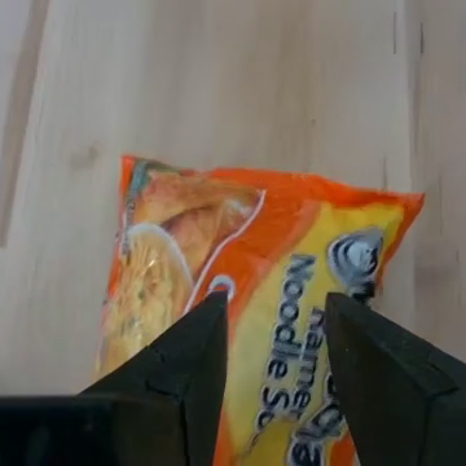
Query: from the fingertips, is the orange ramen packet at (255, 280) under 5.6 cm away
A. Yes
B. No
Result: A
